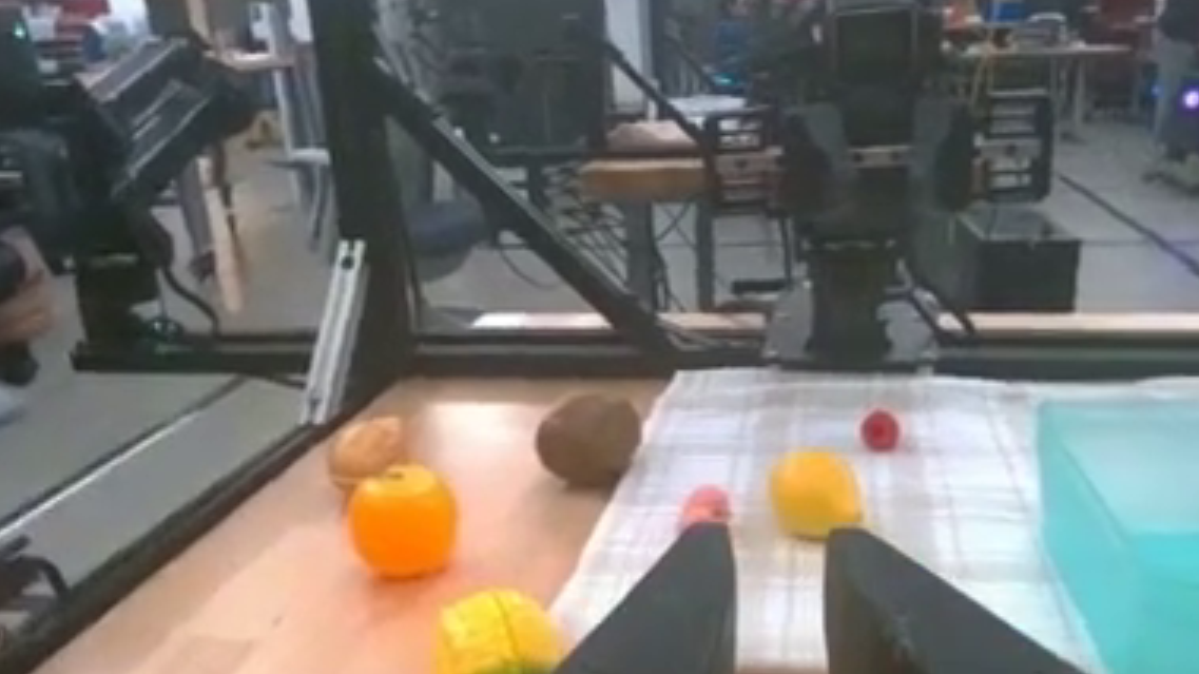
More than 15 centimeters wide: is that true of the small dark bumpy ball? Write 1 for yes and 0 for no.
0
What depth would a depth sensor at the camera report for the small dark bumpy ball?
58.7 centimeters
